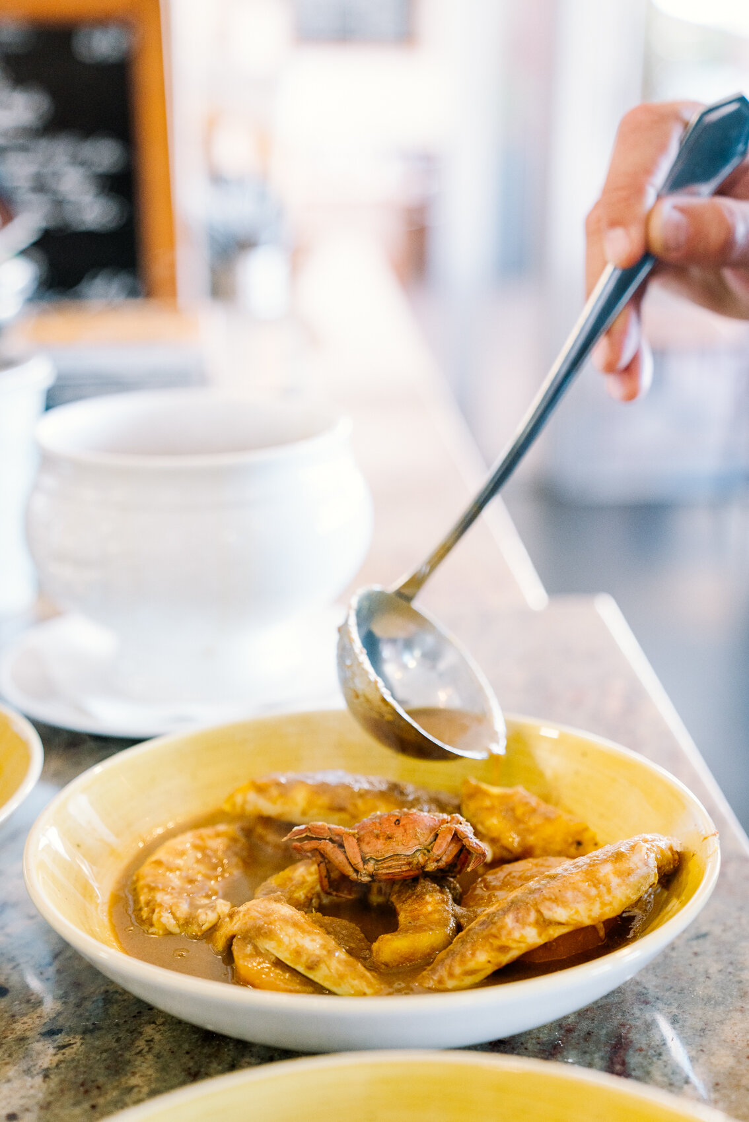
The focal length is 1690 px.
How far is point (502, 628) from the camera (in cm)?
82.2
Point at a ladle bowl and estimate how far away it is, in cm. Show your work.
Location: (415, 682)
Endpoints: (347, 613), (484, 756)
Size in pixels = √((484 - 347)² + (756 - 613)²) = 198 px
Real size ≈ 7.3 cm
Distance from the camera = focal length × real size / size in pixels = 1690 × 7.3 / 198 = 62.3 cm
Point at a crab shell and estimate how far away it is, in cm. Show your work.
Location: (391, 846)
Endpoints: (296, 851), (483, 844)
Size in pixels = √((483 - 296)² + (851 - 844)²) = 187 px
Real size ≈ 5.6 cm
Distance from the camera = focal length × real size / size in pixels = 1690 × 5.6 / 187 = 50.6 cm
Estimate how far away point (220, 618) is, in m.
0.694
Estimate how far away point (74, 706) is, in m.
0.696
